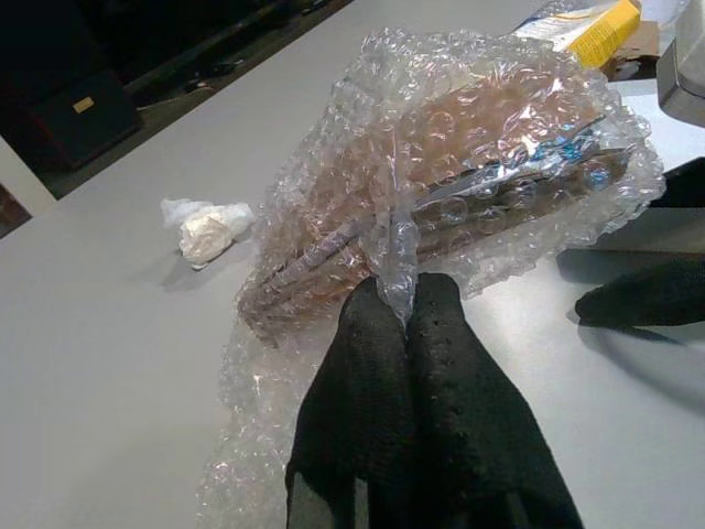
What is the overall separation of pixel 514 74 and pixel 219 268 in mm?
283

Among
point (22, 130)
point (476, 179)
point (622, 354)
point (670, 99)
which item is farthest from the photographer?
point (22, 130)

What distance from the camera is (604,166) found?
92mm

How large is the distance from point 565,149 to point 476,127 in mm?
19

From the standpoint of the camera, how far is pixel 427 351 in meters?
0.07

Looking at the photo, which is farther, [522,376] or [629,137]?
[522,376]

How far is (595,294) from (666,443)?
0.06m

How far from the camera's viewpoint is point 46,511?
22.3 cm

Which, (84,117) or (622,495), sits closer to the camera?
(622,495)

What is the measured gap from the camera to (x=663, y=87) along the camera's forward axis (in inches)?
6.34

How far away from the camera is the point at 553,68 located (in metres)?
0.10

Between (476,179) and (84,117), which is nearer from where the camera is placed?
(476,179)

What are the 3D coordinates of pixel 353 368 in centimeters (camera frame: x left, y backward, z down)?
(0.1, -6.7, 1.6)

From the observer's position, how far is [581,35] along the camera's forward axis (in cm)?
32.6

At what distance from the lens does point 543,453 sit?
5.9cm

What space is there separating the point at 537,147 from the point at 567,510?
0.217ft

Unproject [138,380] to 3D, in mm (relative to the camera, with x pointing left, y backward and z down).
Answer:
(135, -276, 72)

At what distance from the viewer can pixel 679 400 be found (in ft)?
0.57

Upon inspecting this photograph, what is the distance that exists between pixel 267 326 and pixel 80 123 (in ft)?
3.51

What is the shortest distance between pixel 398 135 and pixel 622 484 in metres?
0.15

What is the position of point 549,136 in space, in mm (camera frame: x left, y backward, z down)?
(-40, -92, -26)

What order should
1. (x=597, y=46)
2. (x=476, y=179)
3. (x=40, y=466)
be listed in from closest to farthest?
(x=476, y=179), (x=40, y=466), (x=597, y=46)

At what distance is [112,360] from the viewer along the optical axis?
29.8cm
